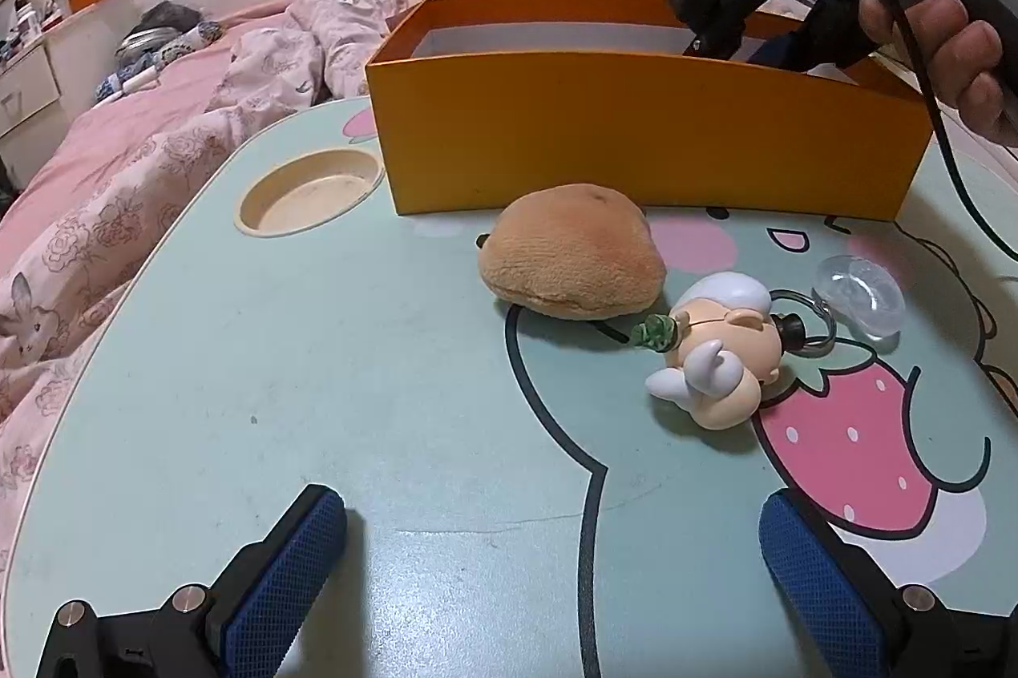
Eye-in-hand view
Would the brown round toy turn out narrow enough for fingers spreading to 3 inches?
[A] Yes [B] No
A
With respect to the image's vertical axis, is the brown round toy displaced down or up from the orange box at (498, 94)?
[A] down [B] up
A
